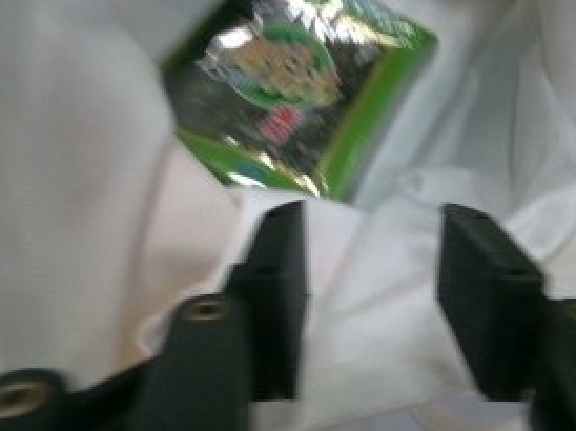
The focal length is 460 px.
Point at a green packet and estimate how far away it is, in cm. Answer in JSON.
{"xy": [284, 78], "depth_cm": 20.8}
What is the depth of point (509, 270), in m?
0.082
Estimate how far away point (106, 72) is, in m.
0.139
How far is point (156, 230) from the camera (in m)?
0.140
